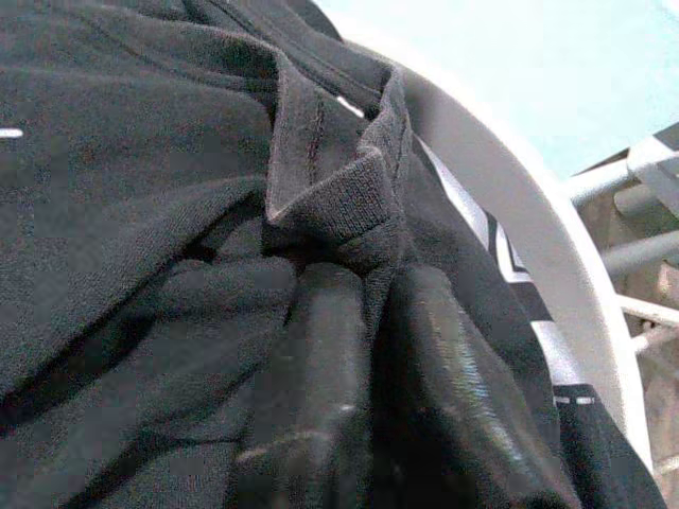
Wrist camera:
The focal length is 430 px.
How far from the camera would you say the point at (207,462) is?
From the lens, the point at (207,462) is about 3.1 inches away.
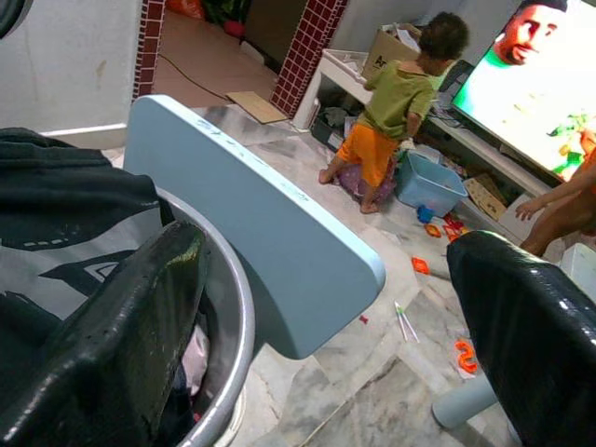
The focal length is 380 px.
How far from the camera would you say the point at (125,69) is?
From the lens, the point at (125,69) is about 46.5 inches away.
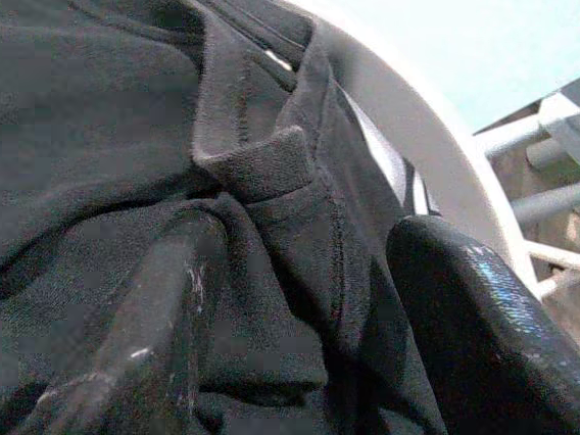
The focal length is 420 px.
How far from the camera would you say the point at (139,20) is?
From the lens, the point at (139,20) is about 5.6 inches away.
